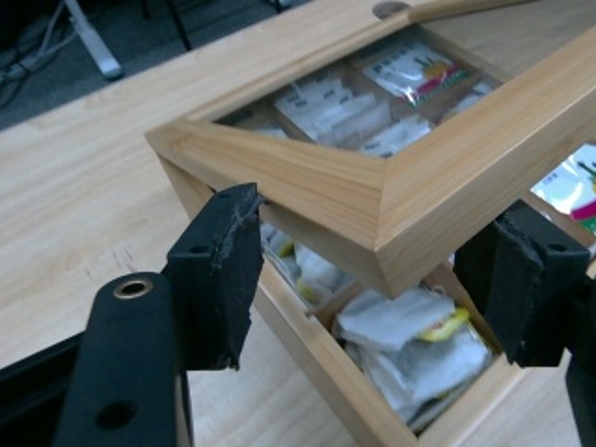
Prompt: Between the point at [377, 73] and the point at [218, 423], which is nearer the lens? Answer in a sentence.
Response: The point at [218, 423] is closer.

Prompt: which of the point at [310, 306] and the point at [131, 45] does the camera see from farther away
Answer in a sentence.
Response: The point at [131, 45] is the more distant one.

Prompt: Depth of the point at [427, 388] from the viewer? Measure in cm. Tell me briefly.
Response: Looks like 17.5 cm.

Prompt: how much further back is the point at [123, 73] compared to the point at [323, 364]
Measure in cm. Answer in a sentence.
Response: The point at [123, 73] is 143.3 cm farther back.

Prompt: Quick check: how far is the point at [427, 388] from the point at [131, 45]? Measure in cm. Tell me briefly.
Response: approx 189.6 cm

